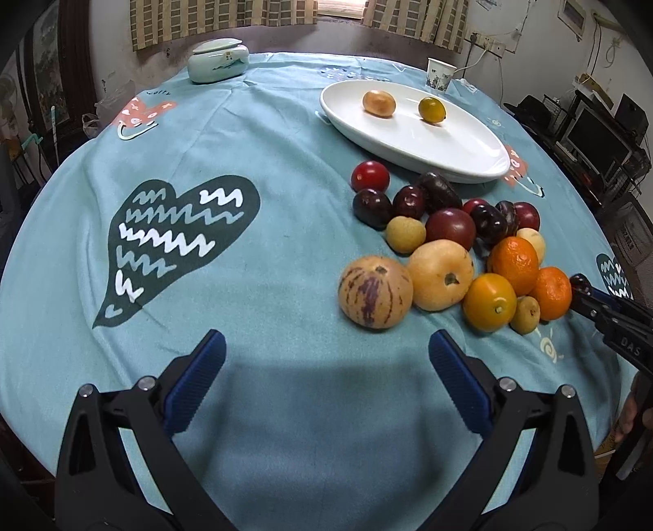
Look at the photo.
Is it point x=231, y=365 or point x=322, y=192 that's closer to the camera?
Point x=231, y=365

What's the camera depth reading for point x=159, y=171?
20.4cm

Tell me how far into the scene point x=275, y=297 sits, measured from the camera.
14.6cm

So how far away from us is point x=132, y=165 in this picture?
20.7cm

